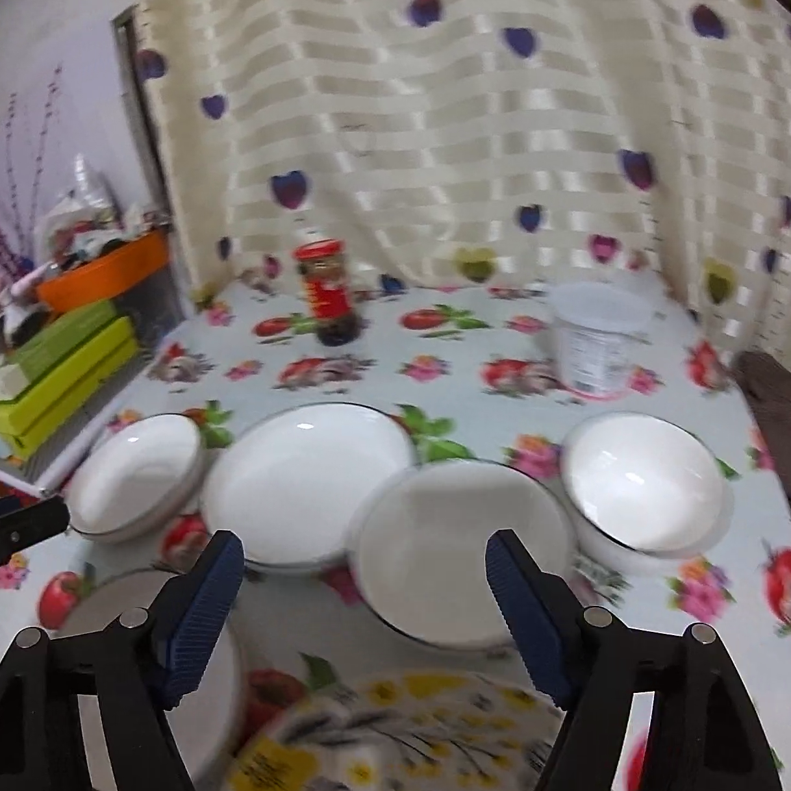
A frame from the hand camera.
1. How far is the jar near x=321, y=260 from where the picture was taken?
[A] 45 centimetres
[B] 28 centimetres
[A]
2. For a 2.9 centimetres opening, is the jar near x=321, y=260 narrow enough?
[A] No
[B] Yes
[A]
